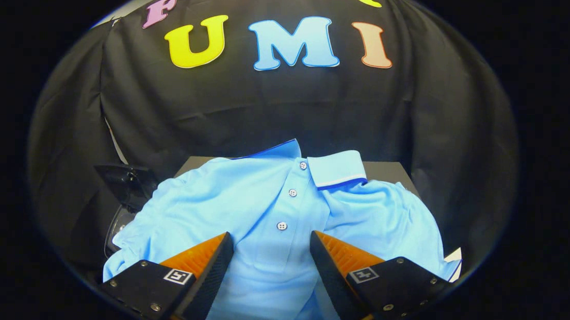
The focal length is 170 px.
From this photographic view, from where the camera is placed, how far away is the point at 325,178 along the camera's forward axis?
0.165 m

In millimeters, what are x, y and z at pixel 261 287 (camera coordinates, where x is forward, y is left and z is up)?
(91, 16, -111)

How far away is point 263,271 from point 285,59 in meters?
0.724

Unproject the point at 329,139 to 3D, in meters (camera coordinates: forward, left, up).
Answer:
(0.773, -0.212, 0.110)

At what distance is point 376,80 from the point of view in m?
0.573

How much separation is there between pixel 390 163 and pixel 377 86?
56.9 centimetres

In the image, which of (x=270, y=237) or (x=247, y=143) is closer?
(x=270, y=237)

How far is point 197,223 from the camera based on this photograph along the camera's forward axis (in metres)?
0.140

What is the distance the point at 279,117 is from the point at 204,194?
610 mm

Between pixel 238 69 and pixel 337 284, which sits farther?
pixel 238 69

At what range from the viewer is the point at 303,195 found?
0.164m

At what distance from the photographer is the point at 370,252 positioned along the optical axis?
0.353 ft

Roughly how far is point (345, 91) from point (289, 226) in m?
0.680

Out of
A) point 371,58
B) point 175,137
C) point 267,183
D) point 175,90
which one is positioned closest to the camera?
point 267,183

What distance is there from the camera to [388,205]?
14.3 cm

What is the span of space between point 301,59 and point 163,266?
74.0cm

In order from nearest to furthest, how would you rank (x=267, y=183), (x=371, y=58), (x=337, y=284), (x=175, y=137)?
(x=337, y=284) < (x=267, y=183) < (x=371, y=58) < (x=175, y=137)

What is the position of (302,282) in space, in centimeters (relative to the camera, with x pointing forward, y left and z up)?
(9.3, -1.5, -10.4)

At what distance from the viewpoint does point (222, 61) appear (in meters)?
0.557

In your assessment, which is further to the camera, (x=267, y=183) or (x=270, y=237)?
(x=267, y=183)

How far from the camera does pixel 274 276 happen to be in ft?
0.322

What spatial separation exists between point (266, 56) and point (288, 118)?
1.072 ft

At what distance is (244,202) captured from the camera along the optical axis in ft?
0.513
